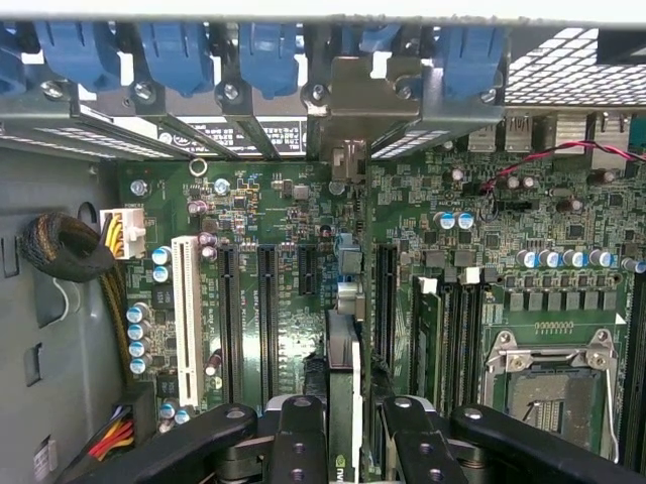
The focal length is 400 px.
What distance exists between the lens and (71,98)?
9.1 centimetres

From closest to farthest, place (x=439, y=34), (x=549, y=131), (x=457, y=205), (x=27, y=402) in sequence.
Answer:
1. (x=439, y=34)
2. (x=27, y=402)
3. (x=549, y=131)
4. (x=457, y=205)

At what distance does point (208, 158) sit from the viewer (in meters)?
0.20

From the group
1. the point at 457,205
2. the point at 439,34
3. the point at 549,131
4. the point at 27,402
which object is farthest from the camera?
the point at 457,205

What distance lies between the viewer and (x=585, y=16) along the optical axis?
5.4 centimetres

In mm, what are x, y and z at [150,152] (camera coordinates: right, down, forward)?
(-74, -41, 171)

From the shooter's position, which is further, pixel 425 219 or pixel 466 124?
pixel 425 219

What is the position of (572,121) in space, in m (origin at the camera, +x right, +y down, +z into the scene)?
(0.113, -0.056, 0.177)

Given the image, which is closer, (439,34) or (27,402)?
(439,34)

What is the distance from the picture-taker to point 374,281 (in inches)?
8.16

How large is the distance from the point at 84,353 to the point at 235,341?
2.75 inches

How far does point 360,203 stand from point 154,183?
0.343ft

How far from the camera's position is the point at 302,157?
0.20 meters

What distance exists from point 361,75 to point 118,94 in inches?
2.25

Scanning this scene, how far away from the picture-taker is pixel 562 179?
0.21 m

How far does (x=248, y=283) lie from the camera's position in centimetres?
20.8

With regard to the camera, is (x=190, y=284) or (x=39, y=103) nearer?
(x=39, y=103)

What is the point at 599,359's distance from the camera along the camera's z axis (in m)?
0.22

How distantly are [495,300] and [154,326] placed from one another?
0.18 m

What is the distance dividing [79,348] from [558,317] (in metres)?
0.24

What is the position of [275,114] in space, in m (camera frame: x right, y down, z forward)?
(-0.011, -0.032, 0.096)

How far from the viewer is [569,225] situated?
211mm

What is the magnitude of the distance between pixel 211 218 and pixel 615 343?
23.2cm
